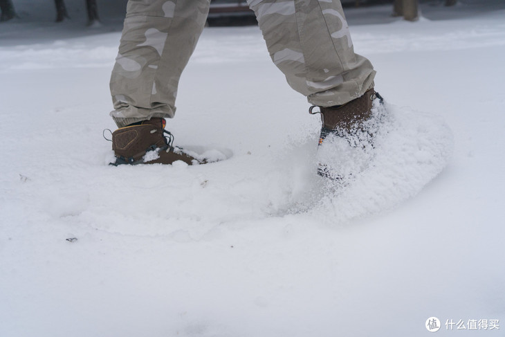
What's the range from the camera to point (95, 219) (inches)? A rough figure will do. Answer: Around 40in.
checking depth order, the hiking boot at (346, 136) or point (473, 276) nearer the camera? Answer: Point (473, 276).
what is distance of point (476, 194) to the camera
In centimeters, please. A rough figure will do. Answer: Around 96cm.
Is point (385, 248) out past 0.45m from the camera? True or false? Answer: True.
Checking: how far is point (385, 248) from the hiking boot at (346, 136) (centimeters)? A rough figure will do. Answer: Around 29cm.
